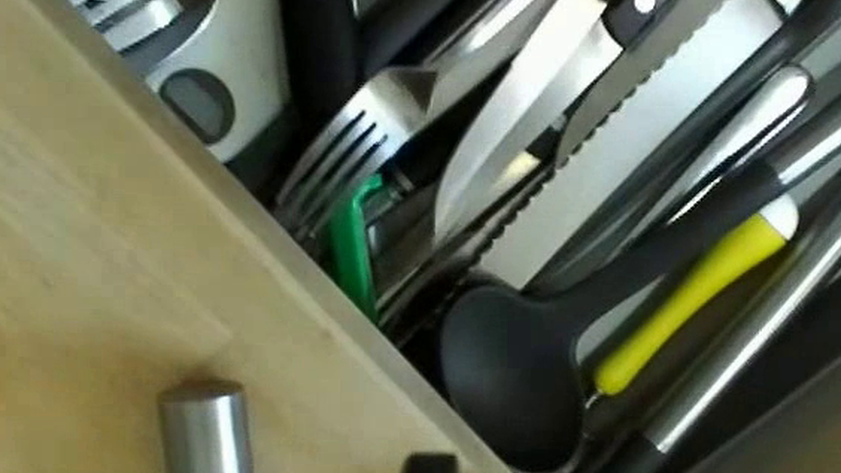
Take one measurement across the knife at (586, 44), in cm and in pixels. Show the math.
Actual size ~ 3.2 cm
Edge pixels: (545, 15), (610, 62)
Size in pixels = sqrt((610 - 545)**2 + (62 - 15)**2) = 80 px
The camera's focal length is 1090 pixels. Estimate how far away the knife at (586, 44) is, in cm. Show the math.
Distance from the camera = focal length * actual size / size in pixels = 1090 * 3.2 / 80 = 43.6 cm
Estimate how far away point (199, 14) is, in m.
0.425
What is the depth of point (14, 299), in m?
0.288
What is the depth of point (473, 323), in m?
0.454
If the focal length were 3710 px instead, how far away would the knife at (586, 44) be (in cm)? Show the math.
Distance from the camera = focal length * actual size / size in pixels = 3710 * 3.2 / 80 = 148.4 cm
